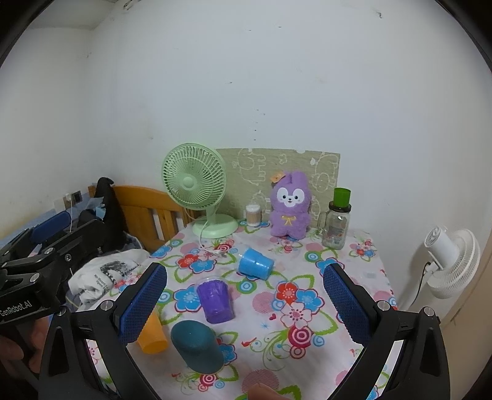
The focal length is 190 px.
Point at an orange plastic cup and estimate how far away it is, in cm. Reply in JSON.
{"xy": [152, 335], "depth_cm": 24.6}
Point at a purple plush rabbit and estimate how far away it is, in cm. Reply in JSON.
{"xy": [291, 205], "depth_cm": 59.7}
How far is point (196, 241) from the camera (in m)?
0.64
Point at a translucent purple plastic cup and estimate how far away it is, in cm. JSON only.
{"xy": [215, 298], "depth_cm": 32.8}
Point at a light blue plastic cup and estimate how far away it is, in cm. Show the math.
Location: (256, 264)
Opposite edges: (239, 258), (271, 272)
Apparent span = sqrt((271 - 239)**2 + (272 - 258)**2) = 35 px
Actual span ~ 8.2 cm
Distance = focal length * actual span / apparent span = 190 * 8.2 / 35 = 44.5 cm
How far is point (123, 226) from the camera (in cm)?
97.3
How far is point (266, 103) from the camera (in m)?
0.58
